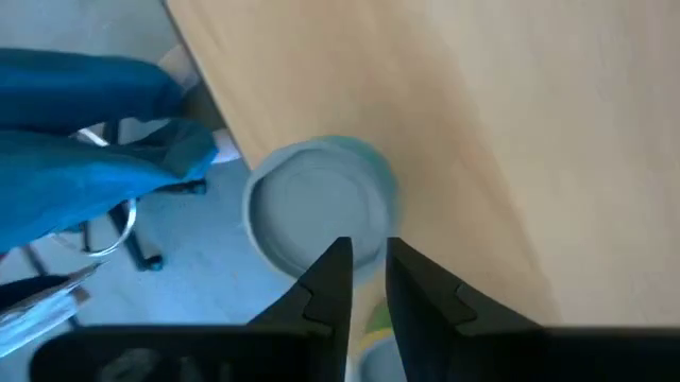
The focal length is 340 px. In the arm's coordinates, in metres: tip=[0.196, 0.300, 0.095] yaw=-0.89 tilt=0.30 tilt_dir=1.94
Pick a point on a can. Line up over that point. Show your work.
Can: pixel (319, 212)
Where the gripper would land: (386, 220)
Gap right in the picture ≈ -0.027 m
Gap up in the picture ≈ 0.002 m
Picture right, in the arm's axes = (cos(yaw), sin(yaw)) = (cos(-0.89), sin(-0.89)) = (0.629, -0.777)
Picture up, in the arm's axes = (-sin(yaw), cos(yaw)) = (0.777, 0.629)
Move = gap right × picture right + gap up × picture up = -0.027 × (0.629, -0.777) + 0.002 × (0.777, 0.629) = (-0.015, 0.022) m
Goal = tip + move = (0.196, 0.300) + (-0.015, 0.022) = (0.181, 0.322) m
Distance to move = √((-0.015)² + 0.022²) = 0.027 m
Lined up to begin with (within 0.02 m)? 0.027 ≥ 0.02, so no
